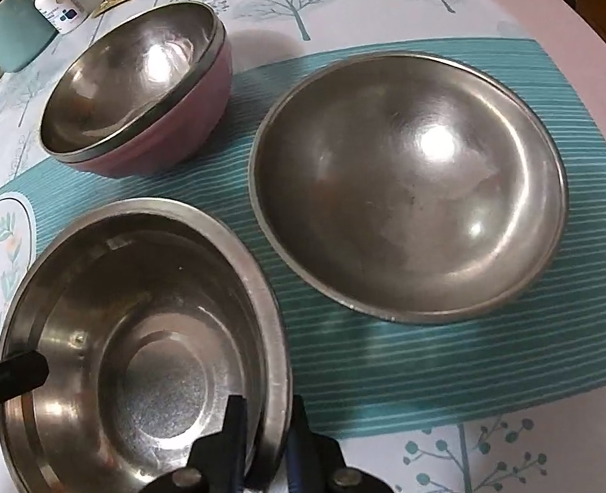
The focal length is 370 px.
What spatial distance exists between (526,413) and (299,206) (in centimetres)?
12.8

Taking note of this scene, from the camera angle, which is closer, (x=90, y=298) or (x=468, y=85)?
(x=468, y=85)

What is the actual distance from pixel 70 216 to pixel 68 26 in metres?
0.397

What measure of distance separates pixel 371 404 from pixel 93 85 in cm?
24.2

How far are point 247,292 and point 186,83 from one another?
0.103 m

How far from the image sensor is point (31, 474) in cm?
10.8

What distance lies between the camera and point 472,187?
0.127 meters

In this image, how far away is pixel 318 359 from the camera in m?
0.151

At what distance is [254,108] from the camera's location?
21.8 centimetres

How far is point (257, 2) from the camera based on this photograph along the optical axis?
0.280m

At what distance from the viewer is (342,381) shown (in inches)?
5.71

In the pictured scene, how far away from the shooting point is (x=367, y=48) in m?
0.223

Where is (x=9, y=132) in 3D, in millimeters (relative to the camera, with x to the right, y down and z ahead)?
(-340, -158, 318)

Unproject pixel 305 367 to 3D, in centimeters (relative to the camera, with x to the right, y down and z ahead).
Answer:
(0.1, 5.2, 15.0)

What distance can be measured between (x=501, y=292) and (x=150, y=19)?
23.7 centimetres

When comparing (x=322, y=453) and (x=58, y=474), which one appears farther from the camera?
(x=58, y=474)

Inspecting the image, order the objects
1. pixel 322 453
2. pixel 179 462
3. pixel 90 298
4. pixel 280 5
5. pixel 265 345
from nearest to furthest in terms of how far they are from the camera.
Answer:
pixel 322 453 → pixel 265 345 → pixel 179 462 → pixel 90 298 → pixel 280 5

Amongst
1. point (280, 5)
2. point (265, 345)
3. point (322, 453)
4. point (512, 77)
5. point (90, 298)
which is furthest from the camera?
point (280, 5)

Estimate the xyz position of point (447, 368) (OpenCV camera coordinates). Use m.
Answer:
(0.062, 0.048, 0.138)

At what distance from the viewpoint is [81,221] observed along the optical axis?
140 millimetres

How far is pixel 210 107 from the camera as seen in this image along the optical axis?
6.85 inches

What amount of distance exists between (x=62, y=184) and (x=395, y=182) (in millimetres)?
245

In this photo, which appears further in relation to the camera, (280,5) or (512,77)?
(280,5)
